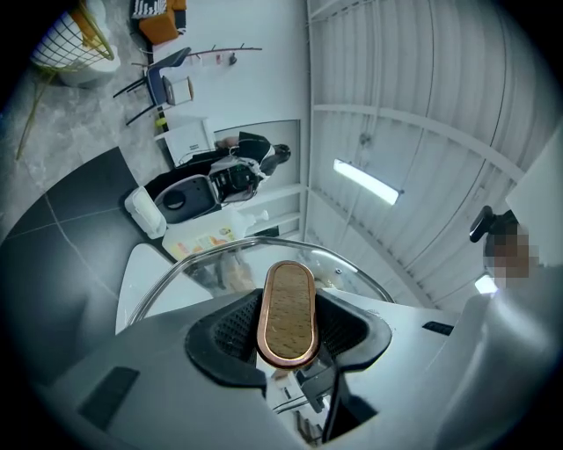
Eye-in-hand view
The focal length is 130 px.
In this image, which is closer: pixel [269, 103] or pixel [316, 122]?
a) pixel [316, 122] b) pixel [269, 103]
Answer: b)
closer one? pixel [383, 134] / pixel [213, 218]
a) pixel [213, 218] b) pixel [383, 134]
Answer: a)
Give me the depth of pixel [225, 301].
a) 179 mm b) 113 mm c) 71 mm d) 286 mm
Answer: c)
